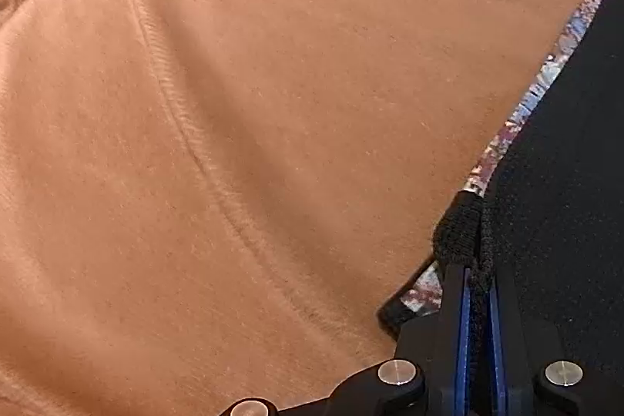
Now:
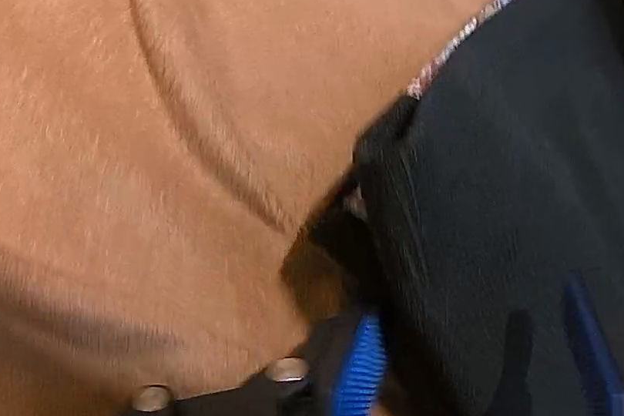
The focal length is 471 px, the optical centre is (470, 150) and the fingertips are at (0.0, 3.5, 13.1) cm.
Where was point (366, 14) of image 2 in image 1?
[432, 109]
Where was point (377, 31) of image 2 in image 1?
[448, 121]
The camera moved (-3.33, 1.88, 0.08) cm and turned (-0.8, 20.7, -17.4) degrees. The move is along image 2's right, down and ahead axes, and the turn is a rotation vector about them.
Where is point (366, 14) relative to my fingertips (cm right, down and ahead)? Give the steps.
Match in image 1: (432, 109)
Lens distortion: small
Without the rotation = (432, 109) rotated by (0.8, -20.7, 17.4) degrees = (267, 60)
Disparity in x = 267 - 366 = -99 px
Pixels from centre = 267 - 470 = -203 px
Depth = (focal length · move right - pixels from centre · move ahead) / disparity = (471 · (-3.33) - (-203) · 0.08) / (-99) = (-1568.43 - (-16.24)) / (-99) = -1552.19 / (-99) = 15.7 cm
Right of the camera ≈ -3.7 cm
Down from the camera ≈ -4.8 cm
Offset = (right, down, depth) - fingertips = (-3.7, -4.8, 15.7) - (0.0, 3.5, 13.1) = (-3.7, -8.3, 2.6) cm
Would closing now pinch that exact spot? no
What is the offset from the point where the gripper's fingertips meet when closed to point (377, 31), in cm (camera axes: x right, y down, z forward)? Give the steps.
Match in image 1: (448, 121)
Lens distortion: small
Without the rotation = (448, 121) rotated by (0.8, -20.7, 17.4) degrees = (281, 79)
Disparity in x = 281 - 377 = -96 px
Pixels from centre = 281 - 470 = -189 px
Depth = (focal length · move right - pixels from centre · move ahead) / disparity = (471 · (-3.33) - (-189) · 0.08) / (-96) = (-1568.43 - (-15.12)) / (-96) = -1553.31 / (-96) = 16.2 cm
Right of the camera ≈ -3.3 cm
Down from the camera ≈ -4.2 cm
Offset = (right, down, depth) - fingertips = (-3.3, -4.2, 16.2) - (0.0, 3.5, 13.1) = (-3.3, -7.7, 3.1) cm
Would closing now pinch that exact spot? no
